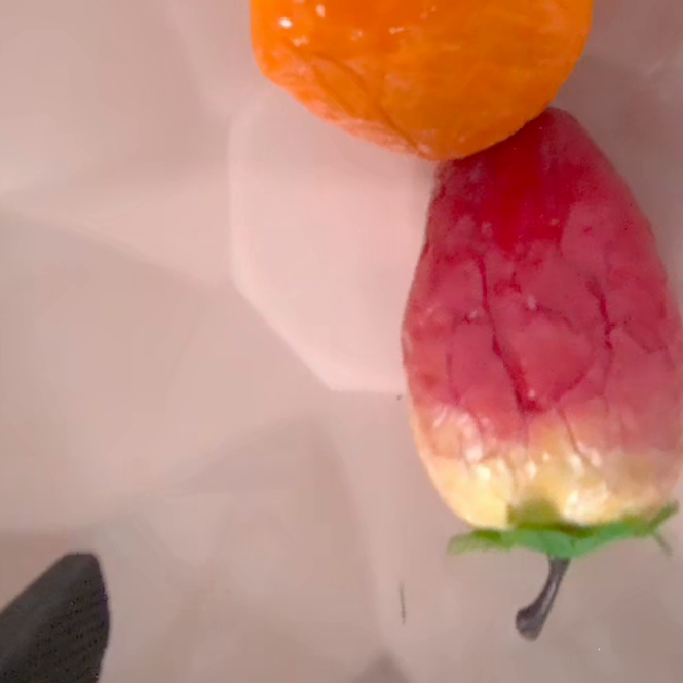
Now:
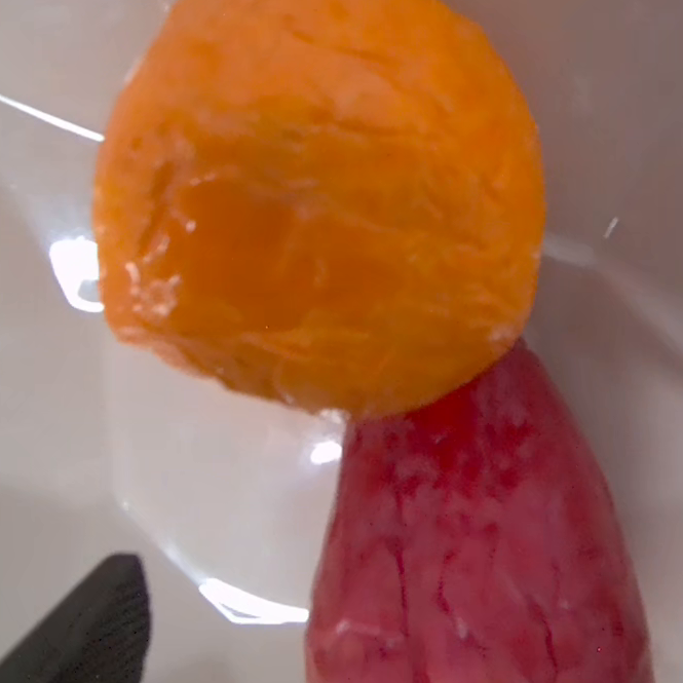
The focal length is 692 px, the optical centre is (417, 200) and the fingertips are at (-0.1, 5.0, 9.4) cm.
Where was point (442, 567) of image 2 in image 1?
[515, 261]
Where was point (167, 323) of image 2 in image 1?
[306, 45]
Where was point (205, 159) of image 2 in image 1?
out of view
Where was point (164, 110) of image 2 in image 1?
out of view
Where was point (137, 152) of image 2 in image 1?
out of view
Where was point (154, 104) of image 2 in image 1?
out of view
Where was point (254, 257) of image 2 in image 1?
out of view
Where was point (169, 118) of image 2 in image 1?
out of view
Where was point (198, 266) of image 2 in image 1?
out of view
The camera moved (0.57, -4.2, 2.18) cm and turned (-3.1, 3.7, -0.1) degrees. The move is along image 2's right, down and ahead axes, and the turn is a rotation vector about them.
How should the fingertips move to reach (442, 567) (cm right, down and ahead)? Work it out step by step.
Same point in image 1: (515, 261)
Lens distortion: small
Without the rotation = (515, 261) rotated by (3.1, -3.7, 0.1) degrees = (469, 223)
Disparity in y = 223 - 567 = -344 px
Pixels from centre = 223 - 200 = 23 px
Depth = (focal length * move down - pixels from centre * move ahead) / disparity = (692 * (-4.2) - 23 * 2.18) / (-344) = (-2906.4 - 50.14) / (-344) = -2956.54 / (-344) = 8.6 cm
Right of the camera ≈ 0.3 cm
Down from the camera ≈ 4.3 cm
From the fingertips = (right, down, depth) - fingertips = (0.3, 4.3, 8.6) - (-0.1, 5.0, 9.4) = (0.4, -0.7, -0.8) cm
Between the fingers? maybe
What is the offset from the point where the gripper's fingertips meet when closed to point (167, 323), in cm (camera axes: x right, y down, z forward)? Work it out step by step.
Same point in image 1: (306, 45)
Lens distortion: small
Without the rotation = (306, 45) rotated by (3.1, -3.7, 0.1) degrees = (258, 3)
Disparity in y = 3 - 323 = -320 px
Pixels from centre = 3 - 200 = -197 px
Depth = (focal length * move down - pixels from centre * move ahead) / disparity = (692 * (-4.2) - (-197) * 2.18) / (-320) = (-2906.4 - (-429.46)) / (-320) = -2476.94 / (-320) = 7.7 cm
Right of the camera = (x - centre x) * depth / focal length = (167 - 417) * 7.7 / 692 = -2.8 cm
Down from the camera = (y - centre y) * depth / focal length = (323 - 200) * 7.7 / 692 = 1.4 cm
From the fingertips = (right, down, depth) - fingertips = (-2.8, 1.4, 7.7) - (-0.1, 5.0, 9.4) = (-2.7, -3.6, -1.7) cm
Between the fingers? no
